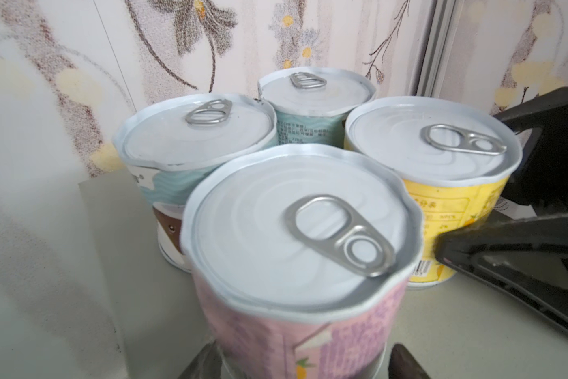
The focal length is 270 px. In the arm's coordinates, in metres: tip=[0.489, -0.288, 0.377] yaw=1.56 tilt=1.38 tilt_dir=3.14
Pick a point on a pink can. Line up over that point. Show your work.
Pink can: pixel (302, 234)
Going straight down, the gripper lands at: (302, 355)
Offset right in the image ≈ 0.000 m
Offset up in the image ≈ 0.013 m
Image right, in the arm's axes = (cos(yaw), sin(yaw)) = (cos(1.56), sin(1.56)) = (0.011, 1.000)
Image up, in the arm's axes = (-sin(yaw), cos(yaw)) = (-1.000, 0.011)
Move = offset right · image right + offset up · image up = 0.000 · (0.011, 1.000) + 0.013 · (-1.000, 0.011) = (-0.013, 0.000) m
Target = tip + move = (0.489, -0.288) + (-0.013, 0.000) = (0.476, -0.288) m
Length of the move = √((-0.013)² + 0.000²) = 0.013 m
Lined up to begin with (within 0.02 m)? 0.013 < 0.02, so yes
